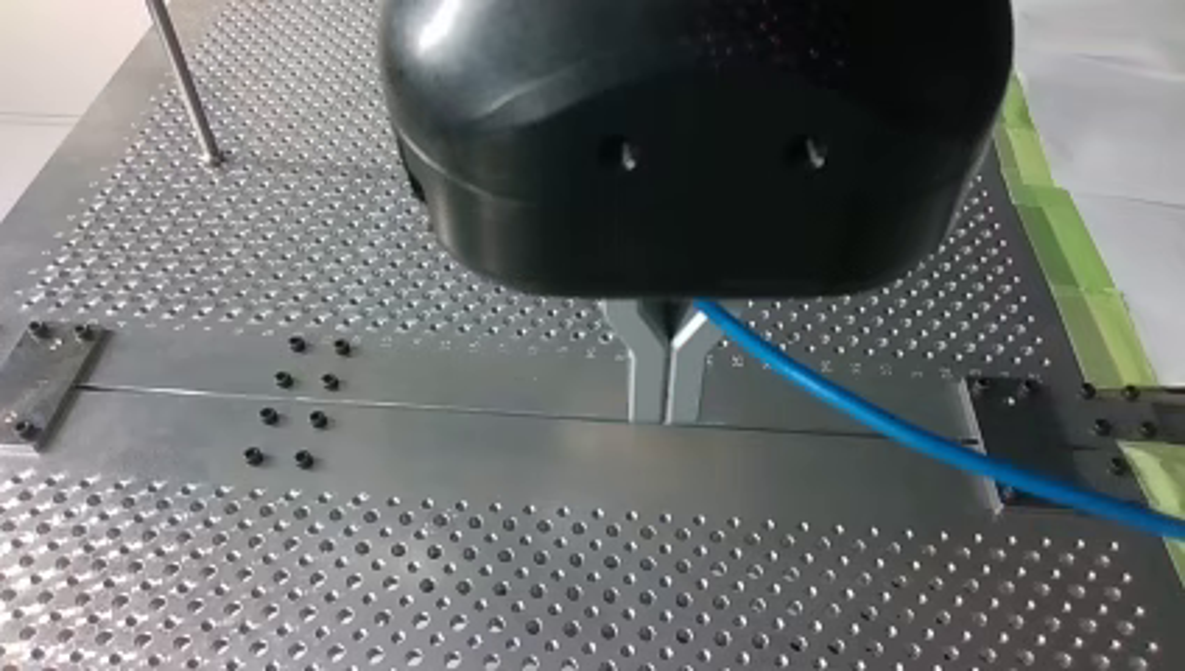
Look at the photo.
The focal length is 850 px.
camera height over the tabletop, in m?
The camera is at 0.436 m.

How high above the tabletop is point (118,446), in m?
It's 0.000 m up.

